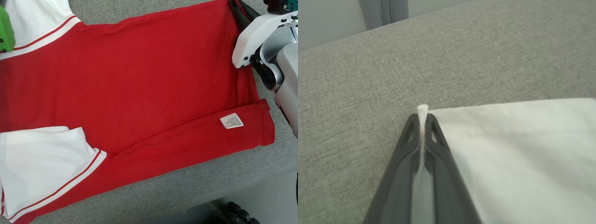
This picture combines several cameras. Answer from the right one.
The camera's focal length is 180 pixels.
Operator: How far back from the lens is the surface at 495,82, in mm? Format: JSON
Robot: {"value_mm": 120}
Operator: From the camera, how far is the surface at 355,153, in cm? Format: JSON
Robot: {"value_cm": 8.6}
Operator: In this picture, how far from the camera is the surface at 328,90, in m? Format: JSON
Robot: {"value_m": 0.103}
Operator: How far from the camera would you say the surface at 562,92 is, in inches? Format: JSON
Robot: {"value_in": 4.9}
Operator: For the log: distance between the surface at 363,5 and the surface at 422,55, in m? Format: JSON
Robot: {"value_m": 0.339}
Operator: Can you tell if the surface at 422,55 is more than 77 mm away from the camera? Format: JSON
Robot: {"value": true}
